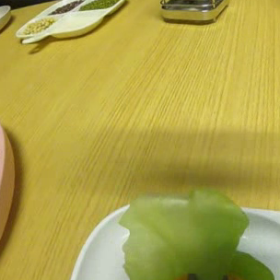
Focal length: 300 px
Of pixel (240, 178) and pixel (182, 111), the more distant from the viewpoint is pixel (182, 111).
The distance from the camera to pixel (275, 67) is 270 mm.
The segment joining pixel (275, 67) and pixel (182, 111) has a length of 112 mm.
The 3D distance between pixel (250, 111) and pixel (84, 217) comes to 160 mm.
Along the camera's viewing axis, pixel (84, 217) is 205 mm out.
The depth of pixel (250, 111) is 235 mm.
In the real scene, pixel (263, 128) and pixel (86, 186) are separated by 145 mm, point to point.
